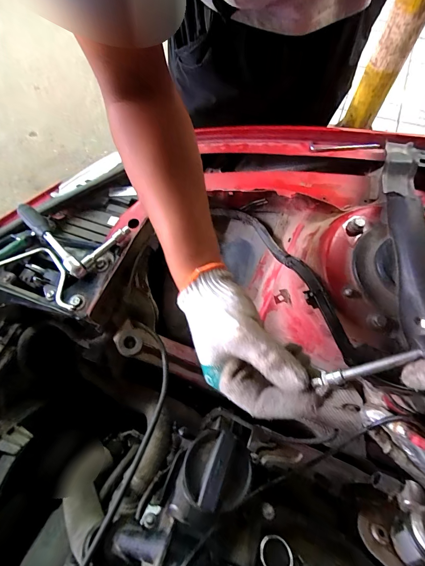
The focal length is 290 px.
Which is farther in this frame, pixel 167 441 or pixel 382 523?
pixel 167 441

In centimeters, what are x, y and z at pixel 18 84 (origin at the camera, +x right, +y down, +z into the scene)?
(-99.6, -101.9, 148.7)

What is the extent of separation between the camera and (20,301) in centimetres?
44.5

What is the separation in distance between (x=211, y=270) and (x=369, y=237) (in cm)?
21.4

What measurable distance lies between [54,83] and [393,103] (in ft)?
5.820

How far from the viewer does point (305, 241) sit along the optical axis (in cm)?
41.9

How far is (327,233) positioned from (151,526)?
0.442 m

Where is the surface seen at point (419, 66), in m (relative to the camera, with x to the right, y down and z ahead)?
(1.149, -1.201, 1.607)

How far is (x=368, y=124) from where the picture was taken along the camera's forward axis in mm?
1266

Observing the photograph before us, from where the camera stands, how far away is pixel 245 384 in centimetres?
25.1

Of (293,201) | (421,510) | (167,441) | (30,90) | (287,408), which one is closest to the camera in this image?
(287,408)

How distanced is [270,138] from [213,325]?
15.33 inches

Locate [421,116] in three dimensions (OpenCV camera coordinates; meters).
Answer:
(1.071, -0.853, 1.483)

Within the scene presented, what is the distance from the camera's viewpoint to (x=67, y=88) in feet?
5.031

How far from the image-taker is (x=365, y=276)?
352 millimetres

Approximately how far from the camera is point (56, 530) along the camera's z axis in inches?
19.54

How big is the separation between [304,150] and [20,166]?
1391mm

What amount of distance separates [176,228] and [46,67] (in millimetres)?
1870

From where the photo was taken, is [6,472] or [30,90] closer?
[6,472]

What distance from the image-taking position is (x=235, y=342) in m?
0.248

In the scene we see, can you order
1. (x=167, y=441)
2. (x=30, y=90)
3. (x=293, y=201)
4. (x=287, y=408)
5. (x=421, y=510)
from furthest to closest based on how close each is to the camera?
(x=30, y=90)
(x=167, y=441)
(x=293, y=201)
(x=421, y=510)
(x=287, y=408)

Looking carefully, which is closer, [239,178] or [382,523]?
[382,523]

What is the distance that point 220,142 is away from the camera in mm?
523
